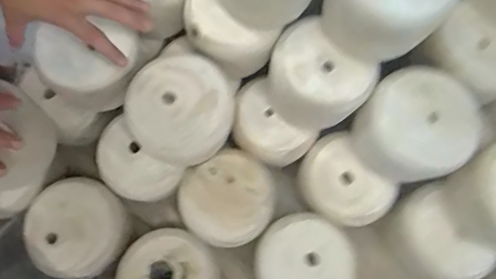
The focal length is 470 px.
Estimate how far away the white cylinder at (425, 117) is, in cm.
64.9
